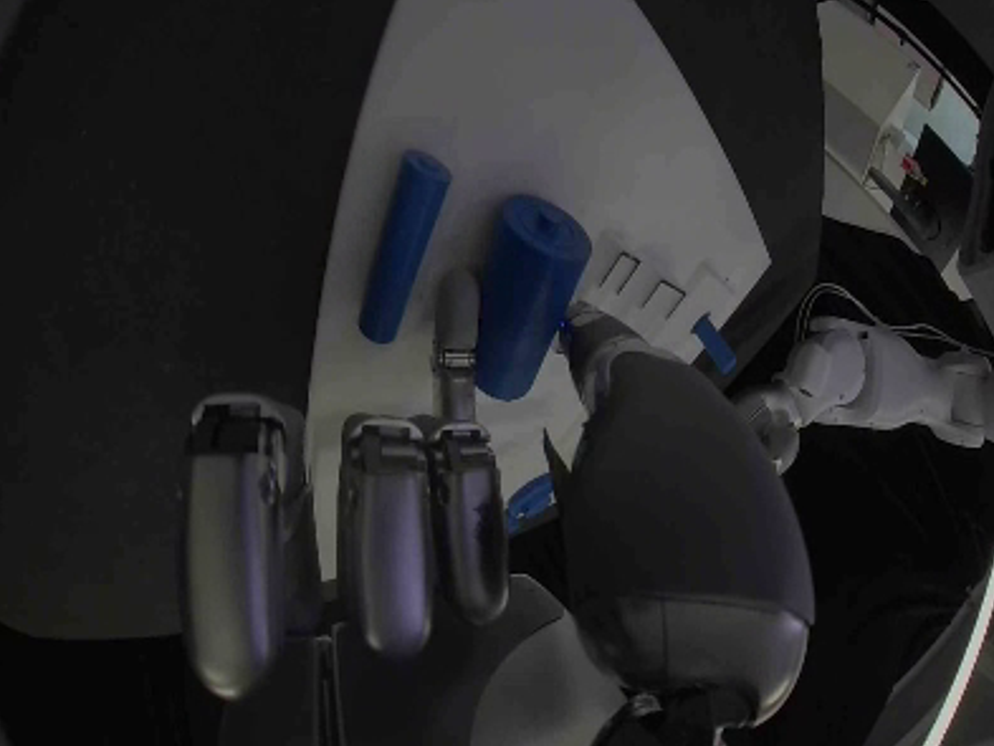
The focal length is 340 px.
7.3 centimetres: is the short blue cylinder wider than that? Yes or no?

no

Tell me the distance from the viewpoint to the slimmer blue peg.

~8.7 centimetres

